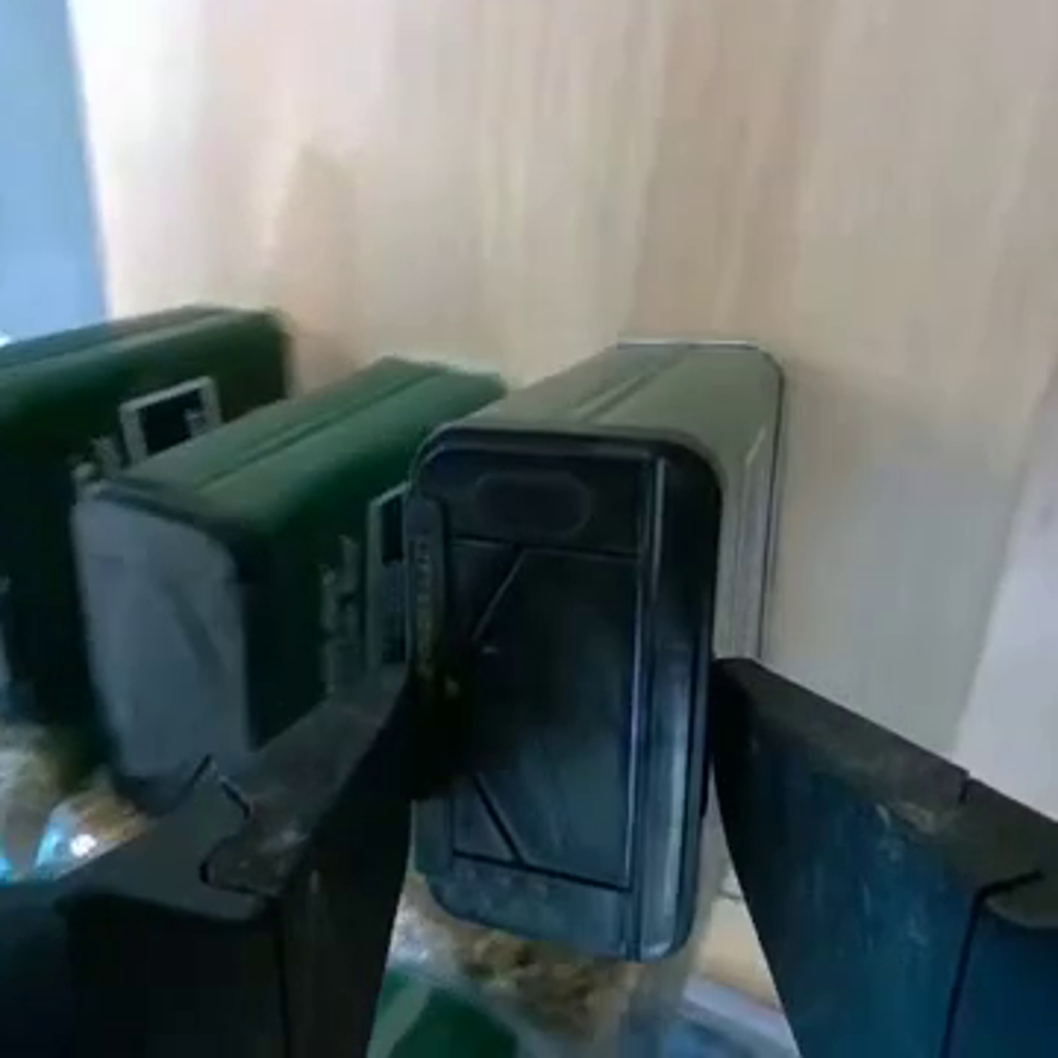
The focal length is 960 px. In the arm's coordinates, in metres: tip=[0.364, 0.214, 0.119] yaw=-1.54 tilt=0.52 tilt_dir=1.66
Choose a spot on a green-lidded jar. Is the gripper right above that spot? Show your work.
Green-lidded jar: at (580, 630)
Spot straight below the gripper: (571, 702)
Offset right in the picture ≈ 0.004 m
Offset up in the picture ≈ 0.016 m
Picture right, in the arm's axes = (cos(yaw), sin(yaw)) = (cos(-1.54), sin(-1.54)) = (0.031, -1.000)
Picture up, in the arm's axes = (-sin(yaw), cos(yaw)) = (1.000, 0.031)
Move = offset right × picture right + offset up × picture up = 0.004 × (0.031, -1.000) + 0.016 × (1.000, 0.031) = (0.016, -0.004) m
Target = tip + move = (0.364, 0.214) + (0.016, -0.004) = (0.380, 0.210) m
Distance to move = √(0.016² + (-0.004)²) = 0.016 m
Lined up (within 0.02 m)? 0.016 < 0.02, so yes
